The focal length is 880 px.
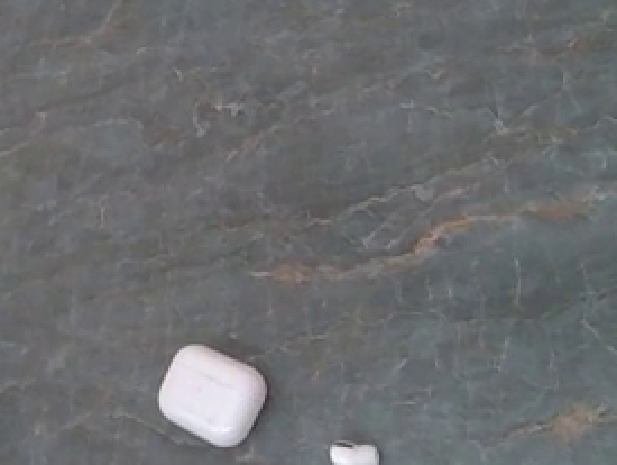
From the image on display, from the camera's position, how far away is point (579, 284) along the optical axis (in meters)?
0.412

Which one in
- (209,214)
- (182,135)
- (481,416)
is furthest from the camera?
(182,135)

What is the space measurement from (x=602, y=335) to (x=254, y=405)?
0.538 feet

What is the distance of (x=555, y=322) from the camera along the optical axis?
40.9cm

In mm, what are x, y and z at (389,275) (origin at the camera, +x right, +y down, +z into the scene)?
(39, 22, 456)

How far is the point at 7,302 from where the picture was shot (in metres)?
0.580

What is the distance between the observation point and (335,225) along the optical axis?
48.3 centimetres

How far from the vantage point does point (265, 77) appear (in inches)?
21.67

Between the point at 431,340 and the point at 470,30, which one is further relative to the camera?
the point at 470,30

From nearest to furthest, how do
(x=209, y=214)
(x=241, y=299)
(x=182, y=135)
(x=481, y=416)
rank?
(x=481, y=416) < (x=241, y=299) < (x=209, y=214) < (x=182, y=135)

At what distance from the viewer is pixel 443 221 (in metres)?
0.455

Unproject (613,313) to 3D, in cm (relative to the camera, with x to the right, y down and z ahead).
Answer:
(12.8, 3.6, 40.0)

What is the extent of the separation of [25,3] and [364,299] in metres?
0.427

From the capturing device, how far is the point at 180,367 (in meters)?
0.465

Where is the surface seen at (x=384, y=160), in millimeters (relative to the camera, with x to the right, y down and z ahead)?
(39, -37, 486)

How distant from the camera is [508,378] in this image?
40.8 cm

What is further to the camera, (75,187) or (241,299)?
(75,187)

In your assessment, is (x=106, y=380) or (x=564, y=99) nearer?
(x=564, y=99)

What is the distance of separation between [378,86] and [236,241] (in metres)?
0.116

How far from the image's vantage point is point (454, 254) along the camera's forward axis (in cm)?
44.5

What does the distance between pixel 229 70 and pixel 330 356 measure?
0.211 meters

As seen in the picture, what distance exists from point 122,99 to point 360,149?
196 millimetres

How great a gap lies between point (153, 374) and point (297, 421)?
0.327ft
